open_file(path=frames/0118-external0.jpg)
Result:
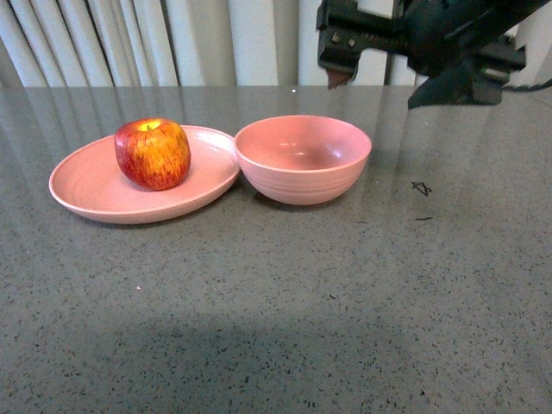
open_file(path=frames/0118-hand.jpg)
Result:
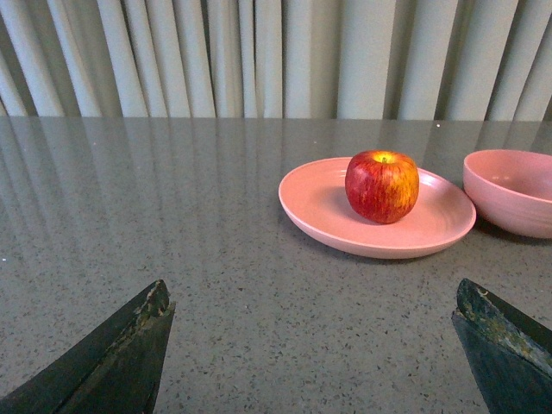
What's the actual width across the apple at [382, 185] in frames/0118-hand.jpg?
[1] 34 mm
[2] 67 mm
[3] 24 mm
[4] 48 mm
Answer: 2
